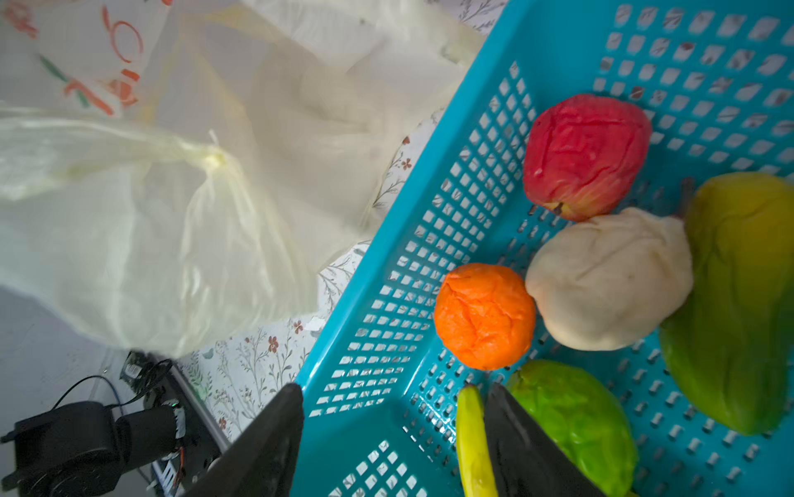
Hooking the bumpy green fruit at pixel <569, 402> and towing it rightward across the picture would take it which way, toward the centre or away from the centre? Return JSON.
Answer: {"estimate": "away from the centre"}
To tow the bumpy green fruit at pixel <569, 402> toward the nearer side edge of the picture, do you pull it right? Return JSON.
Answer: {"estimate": "yes"}
